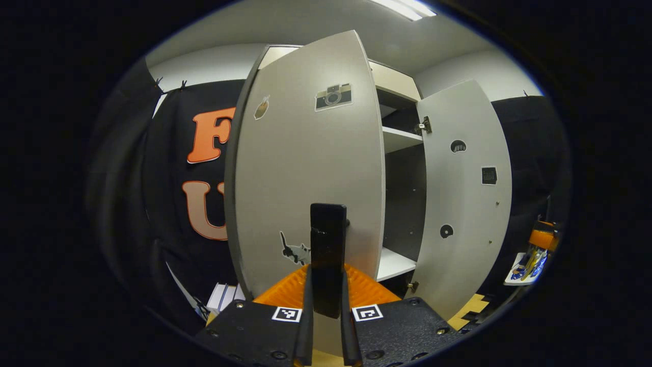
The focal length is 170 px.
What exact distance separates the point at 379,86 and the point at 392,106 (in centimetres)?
5.0

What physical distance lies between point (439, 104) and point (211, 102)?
1.300 feet

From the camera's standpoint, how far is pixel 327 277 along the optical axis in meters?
0.105

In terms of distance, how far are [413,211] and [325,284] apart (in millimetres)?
150

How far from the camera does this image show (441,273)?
0.119m

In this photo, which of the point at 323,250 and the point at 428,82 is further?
the point at 428,82

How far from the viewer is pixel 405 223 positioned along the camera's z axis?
0.203m

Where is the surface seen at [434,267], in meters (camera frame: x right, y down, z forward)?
(0.124, 0.106, 0.131)

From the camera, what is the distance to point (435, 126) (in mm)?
141

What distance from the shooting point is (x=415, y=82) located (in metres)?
0.160

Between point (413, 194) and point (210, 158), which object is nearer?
point (413, 194)

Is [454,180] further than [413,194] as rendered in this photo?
No

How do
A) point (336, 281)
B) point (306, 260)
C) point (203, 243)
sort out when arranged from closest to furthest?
point (336, 281) → point (306, 260) → point (203, 243)

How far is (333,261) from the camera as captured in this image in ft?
0.346

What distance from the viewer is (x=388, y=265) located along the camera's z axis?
17.1cm

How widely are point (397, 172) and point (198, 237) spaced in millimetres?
376

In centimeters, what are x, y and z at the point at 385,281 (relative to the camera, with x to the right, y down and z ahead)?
(9.2, 16.4, 19.5)

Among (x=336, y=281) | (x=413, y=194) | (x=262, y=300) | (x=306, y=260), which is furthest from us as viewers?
(x=413, y=194)

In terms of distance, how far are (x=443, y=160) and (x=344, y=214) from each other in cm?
12.7

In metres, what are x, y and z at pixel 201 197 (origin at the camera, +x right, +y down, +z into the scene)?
(-0.222, 0.023, 0.234)

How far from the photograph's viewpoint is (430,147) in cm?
15.4

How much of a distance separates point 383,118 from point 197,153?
0.344m

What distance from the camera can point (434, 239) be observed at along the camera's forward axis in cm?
14.2
